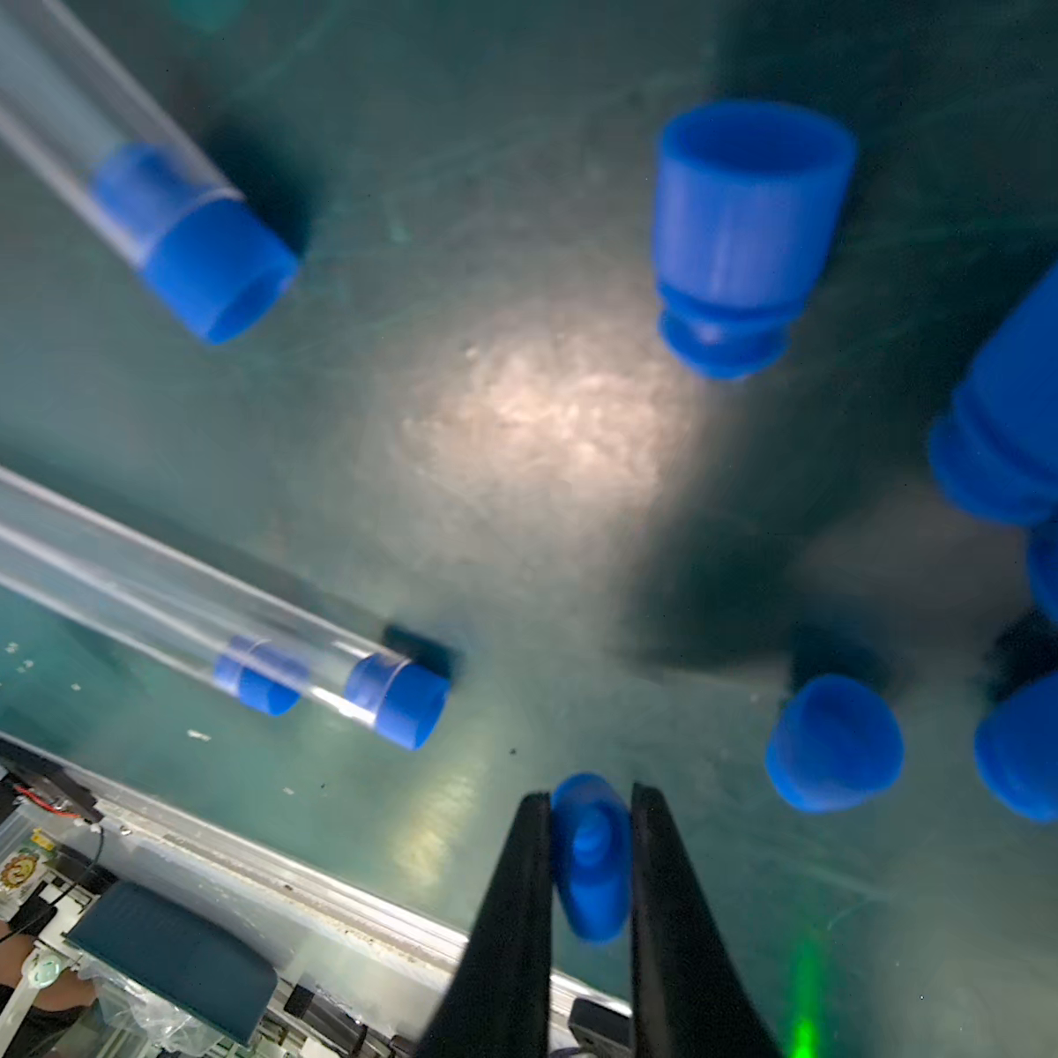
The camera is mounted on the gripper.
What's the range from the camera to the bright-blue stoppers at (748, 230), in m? The bright-blue stoppers at (748, 230) sits about 0.048 m away.
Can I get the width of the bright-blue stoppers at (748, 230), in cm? roughly 1.6 cm
